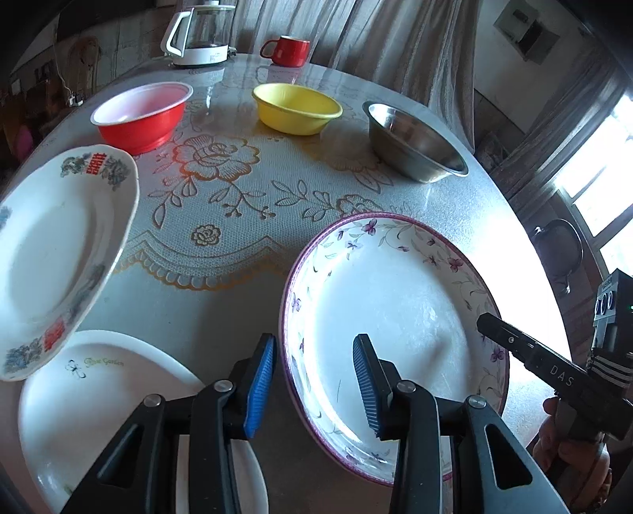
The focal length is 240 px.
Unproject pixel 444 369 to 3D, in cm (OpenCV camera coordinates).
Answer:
(10.3, 7.4, 16.3)

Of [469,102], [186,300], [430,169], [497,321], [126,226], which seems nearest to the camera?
[126,226]

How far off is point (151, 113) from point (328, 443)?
27.0 centimetres

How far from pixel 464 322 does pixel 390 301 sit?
8.2 centimetres

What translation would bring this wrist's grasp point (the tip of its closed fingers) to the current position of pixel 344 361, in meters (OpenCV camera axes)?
(0.019, 0.019, 0.014)

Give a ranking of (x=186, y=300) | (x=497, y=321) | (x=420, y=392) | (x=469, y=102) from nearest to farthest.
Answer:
(x=420, y=392) < (x=186, y=300) < (x=497, y=321) < (x=469, y=102)

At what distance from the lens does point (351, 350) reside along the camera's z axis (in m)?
0.150

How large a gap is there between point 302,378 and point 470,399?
85mm

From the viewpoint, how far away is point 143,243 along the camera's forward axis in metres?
0.144

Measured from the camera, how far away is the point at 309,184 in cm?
22.3

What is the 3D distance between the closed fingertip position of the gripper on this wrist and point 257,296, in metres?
0.048

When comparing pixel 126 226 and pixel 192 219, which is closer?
pixel 126 226

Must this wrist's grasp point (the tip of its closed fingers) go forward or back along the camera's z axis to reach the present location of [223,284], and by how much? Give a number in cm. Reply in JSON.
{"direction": "forward", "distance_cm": 2.0}

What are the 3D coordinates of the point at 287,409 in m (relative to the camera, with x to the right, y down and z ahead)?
(-0.015, 0.077, 0.125)

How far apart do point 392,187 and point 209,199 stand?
0.205 meters

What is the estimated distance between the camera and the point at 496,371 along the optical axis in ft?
0.497

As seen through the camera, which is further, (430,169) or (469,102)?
(469,102)

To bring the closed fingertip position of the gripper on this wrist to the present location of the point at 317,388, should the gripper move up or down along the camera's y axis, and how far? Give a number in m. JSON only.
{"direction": "down", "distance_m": 0.030}

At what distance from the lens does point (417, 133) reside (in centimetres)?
31.8

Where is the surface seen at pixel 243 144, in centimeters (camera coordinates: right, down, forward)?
(-7.7, -14.2, 22.8)

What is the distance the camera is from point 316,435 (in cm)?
9.2

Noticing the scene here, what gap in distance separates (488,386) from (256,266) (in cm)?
21.1

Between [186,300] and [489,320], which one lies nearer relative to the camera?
[186,300]

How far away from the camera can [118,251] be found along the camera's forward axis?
3.88 inches

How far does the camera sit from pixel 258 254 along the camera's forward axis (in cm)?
16.9

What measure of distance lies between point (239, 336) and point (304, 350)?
1.57 inches

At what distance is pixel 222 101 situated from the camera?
274 millimetres
